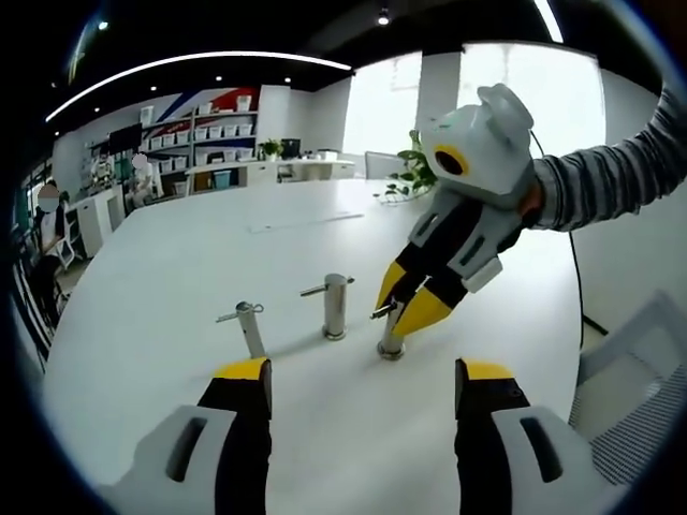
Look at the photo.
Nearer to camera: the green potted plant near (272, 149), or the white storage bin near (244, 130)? the green potted plant
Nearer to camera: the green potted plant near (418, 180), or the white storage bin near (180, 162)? the green potted plant
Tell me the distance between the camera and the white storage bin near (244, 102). 375.5 cm
